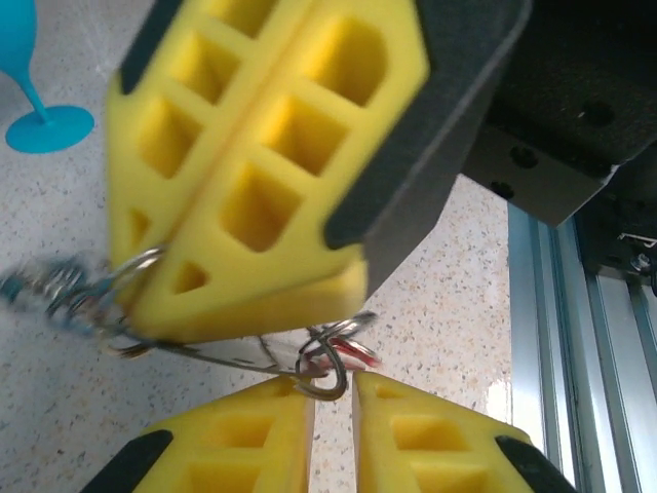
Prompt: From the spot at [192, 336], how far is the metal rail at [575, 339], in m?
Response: About 0.278 m

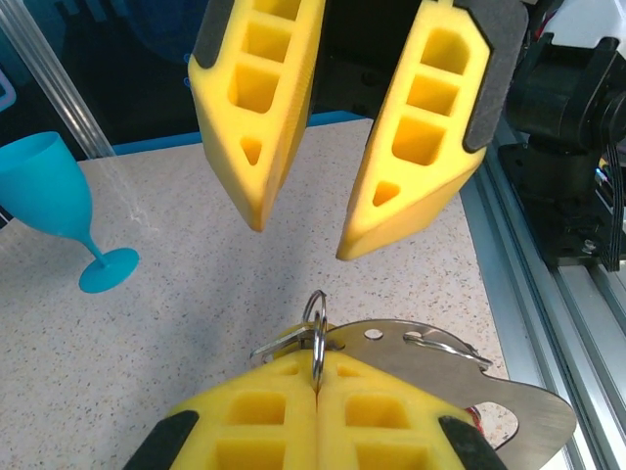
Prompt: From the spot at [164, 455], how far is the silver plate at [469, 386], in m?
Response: About 0.085 m

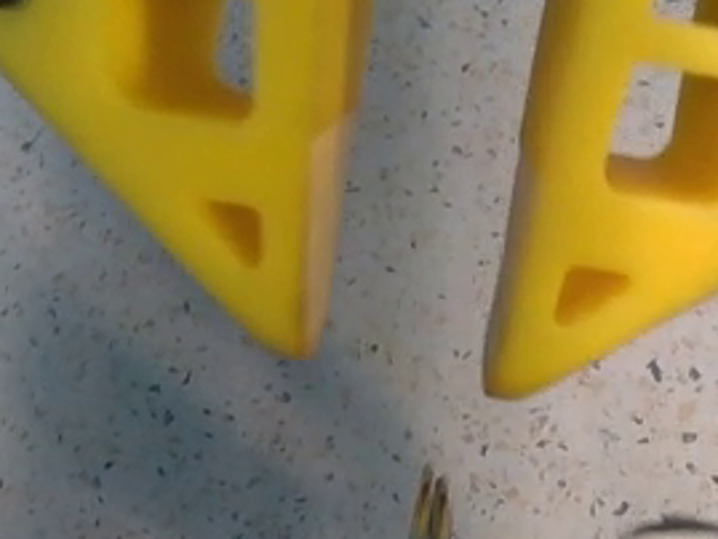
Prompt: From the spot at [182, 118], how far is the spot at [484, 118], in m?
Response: About 0.218 m

